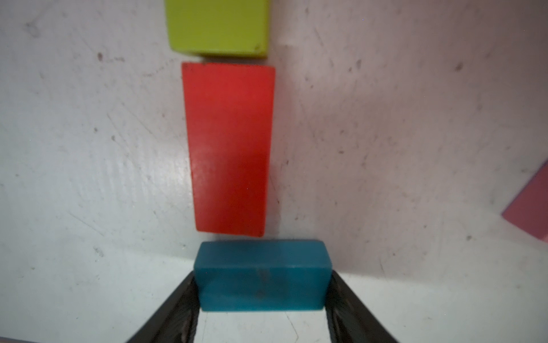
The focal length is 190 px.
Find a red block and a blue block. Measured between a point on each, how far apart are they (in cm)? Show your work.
Red block: pixel (229, 92), depth ~ 6.3 cm
Blue block: pixel (252, 275), depth ~ 8.3 cm
Offset in the image plane ~ 6.7 cm
Depth offset = 8.3 - 6.3 = 2.0 cm
Straight-line distance = sqrt(offset in the image plane**2 + depth offset**2) = sqrt(6.7**2 + 2.0**2) = 7.0 cm
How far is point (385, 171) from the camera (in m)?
0.083
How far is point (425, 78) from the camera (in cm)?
6.9
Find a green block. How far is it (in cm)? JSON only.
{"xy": [223, 27], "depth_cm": 5.7}
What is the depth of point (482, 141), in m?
0.075
